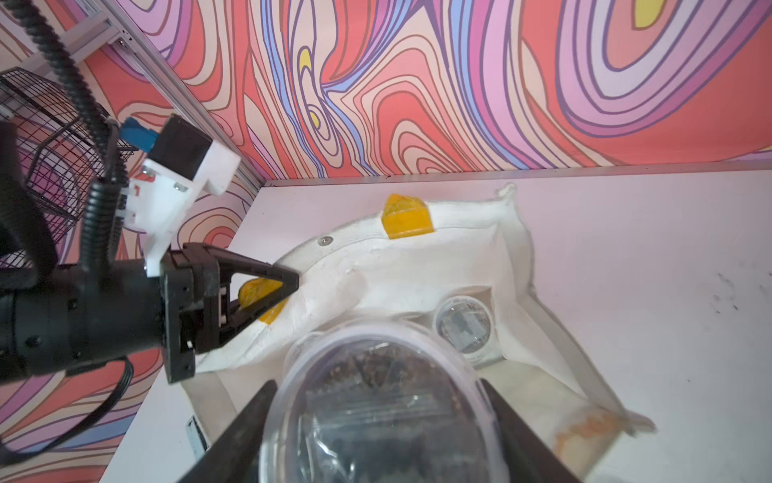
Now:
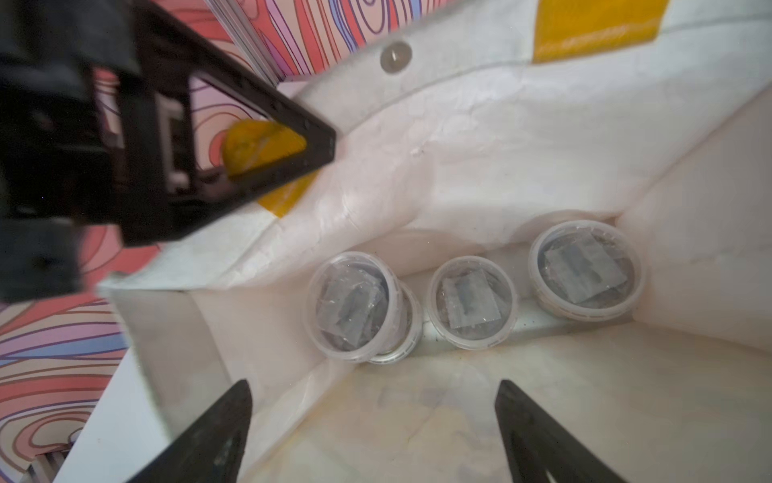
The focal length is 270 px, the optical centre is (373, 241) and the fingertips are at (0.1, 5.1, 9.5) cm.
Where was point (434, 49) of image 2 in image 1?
[343, 235]
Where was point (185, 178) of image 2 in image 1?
[225, 317]
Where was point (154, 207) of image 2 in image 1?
[212, 335]
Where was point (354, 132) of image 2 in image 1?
[309, 270]
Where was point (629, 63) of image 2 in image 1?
[431, 237]
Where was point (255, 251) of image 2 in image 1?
[254, 345]
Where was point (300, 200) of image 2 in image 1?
[280, 312]
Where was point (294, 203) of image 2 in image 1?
[277, 314]
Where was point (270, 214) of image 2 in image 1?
[263, 323]
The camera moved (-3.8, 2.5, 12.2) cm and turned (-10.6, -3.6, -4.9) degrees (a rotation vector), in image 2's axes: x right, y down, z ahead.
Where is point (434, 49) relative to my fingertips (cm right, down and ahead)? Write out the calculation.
Same point in image 1: (343, 235)
Lens distortion: small, but non-square pixels can throw off triangulation
Estimated depth ≈ 11.8 cm
Right of the camera ≈ 2.7 cm
Down from the camera ≈ -7.8 cm
Offset = (right, down, depth) - fingertips = (2.7, -7.8, 11.8) - (0.1, 5.1, 9.5) = (2.6, -12.9, 2.3) cm
Between the fingers? no
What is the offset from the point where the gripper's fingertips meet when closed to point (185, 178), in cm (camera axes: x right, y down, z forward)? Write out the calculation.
Same point in image 1: (225, 317)
Lens distortion: small, but non-square pixels can throw off triangulation
Estimated depth ≈ 10.2 cm
Right of the camera ≈ -7.1 cm
Down from the camera ≈ -2.2 cm
Offset = (right, down, depth) - fingertips = (-7.1, -2.2, 10.2) - (0.1, 5.1, 9.5) = (-7.2, -7.3, 0.7) cm
Between the fingers? no
